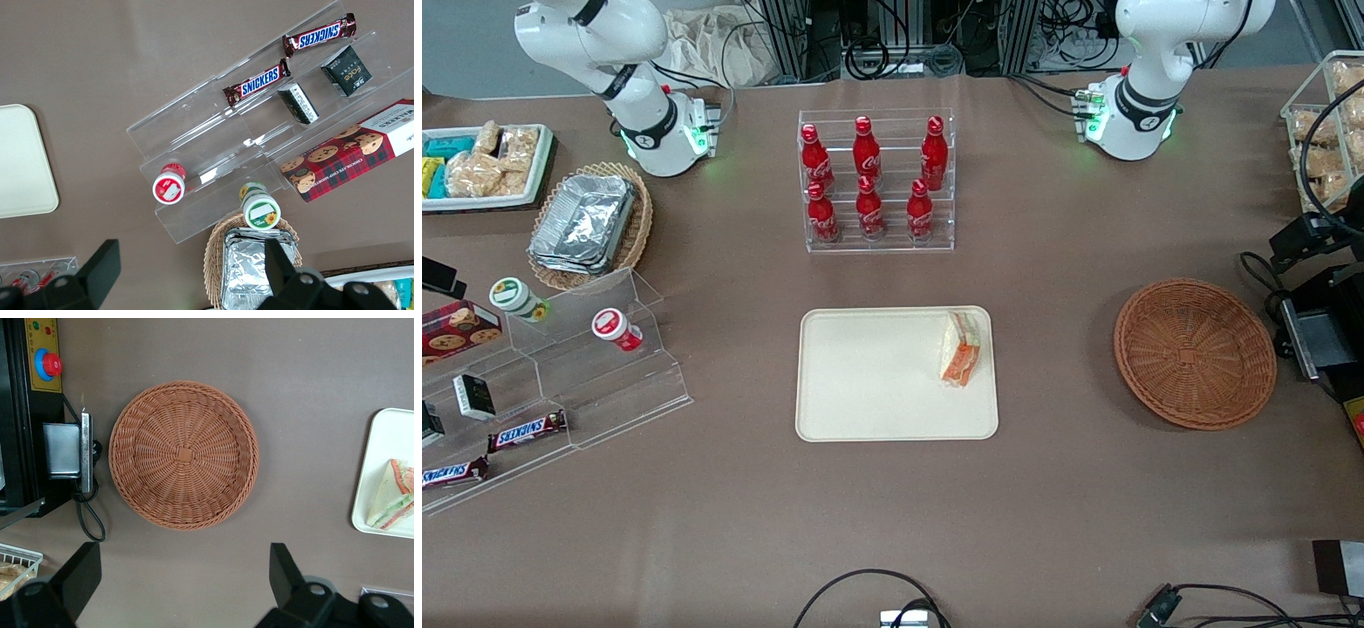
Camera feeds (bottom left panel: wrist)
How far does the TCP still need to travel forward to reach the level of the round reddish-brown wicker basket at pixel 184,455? 0.434 meters.
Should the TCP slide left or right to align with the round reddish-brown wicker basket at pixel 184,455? Left.
